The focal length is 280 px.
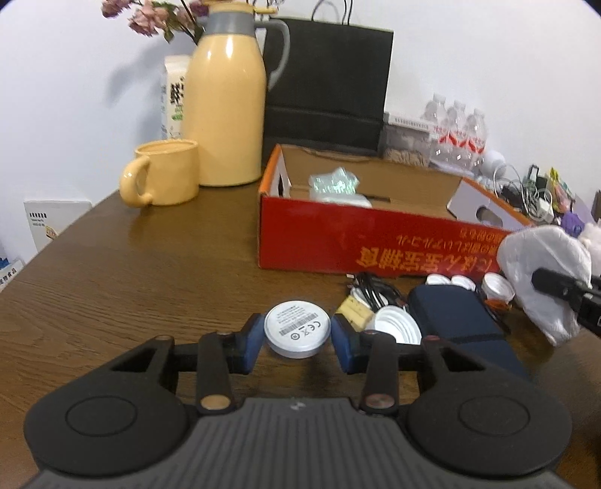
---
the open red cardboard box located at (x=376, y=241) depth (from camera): 234 millimeters
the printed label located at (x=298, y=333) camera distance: 140 millimeters
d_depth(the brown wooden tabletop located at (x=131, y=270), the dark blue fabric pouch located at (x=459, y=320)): 53 millimeters
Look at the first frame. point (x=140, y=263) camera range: 240 millimeters
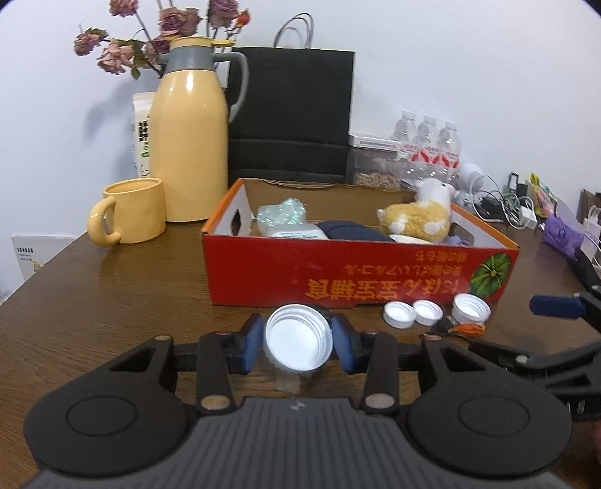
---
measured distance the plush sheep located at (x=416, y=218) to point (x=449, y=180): 384 millimeters
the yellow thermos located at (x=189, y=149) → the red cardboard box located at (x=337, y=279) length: 307 millimeters
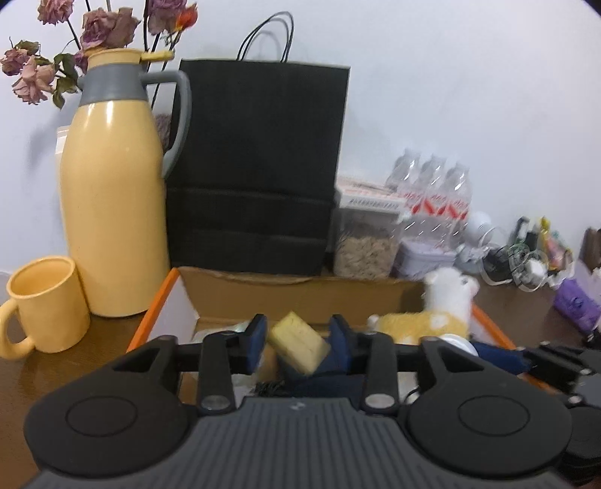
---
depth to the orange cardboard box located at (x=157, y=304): 218 millimeters
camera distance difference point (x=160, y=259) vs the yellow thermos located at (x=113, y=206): 76 millimeters
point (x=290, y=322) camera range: 145 millimeters
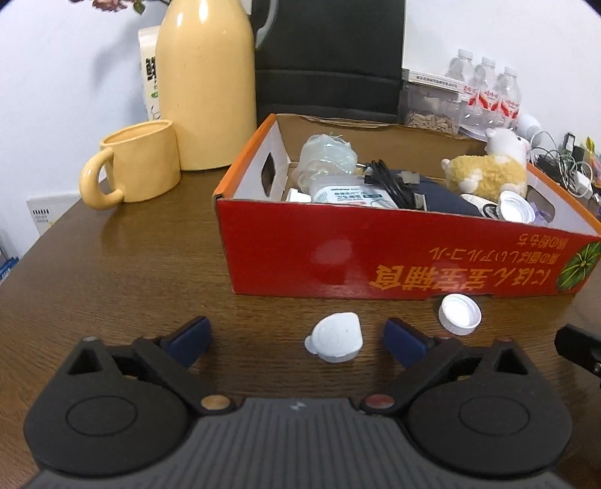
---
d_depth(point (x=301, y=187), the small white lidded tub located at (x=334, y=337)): 123 millimeters
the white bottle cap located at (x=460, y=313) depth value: 156 millimeters
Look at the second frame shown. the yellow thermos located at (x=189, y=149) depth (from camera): 387 millimeters
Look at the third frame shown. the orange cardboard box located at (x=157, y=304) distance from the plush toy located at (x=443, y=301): 274 millimeters
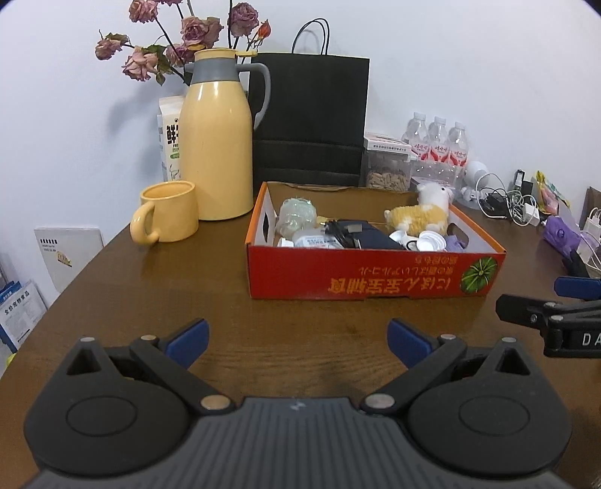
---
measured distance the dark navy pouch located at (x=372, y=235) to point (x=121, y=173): 744 millimeters
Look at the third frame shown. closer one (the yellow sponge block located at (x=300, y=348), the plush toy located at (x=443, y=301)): The yellow sponge block
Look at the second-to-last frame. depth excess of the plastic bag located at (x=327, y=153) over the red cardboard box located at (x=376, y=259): 98 millimeters
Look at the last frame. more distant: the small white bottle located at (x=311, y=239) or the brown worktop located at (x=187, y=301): The small white bottle
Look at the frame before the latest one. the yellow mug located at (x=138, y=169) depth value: 265 millimeters
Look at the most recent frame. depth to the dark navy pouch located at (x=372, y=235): 380 millimeters
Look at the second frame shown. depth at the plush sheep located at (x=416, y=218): 356 millimeters
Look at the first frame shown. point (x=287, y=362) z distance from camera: 169 millimeters
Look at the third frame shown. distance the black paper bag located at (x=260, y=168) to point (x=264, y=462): 387 millimeters
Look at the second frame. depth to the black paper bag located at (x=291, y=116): 512 millimeters
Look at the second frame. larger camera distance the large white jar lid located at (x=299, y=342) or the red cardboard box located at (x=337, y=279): The red cardboard box
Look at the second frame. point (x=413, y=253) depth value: 230 millimeters
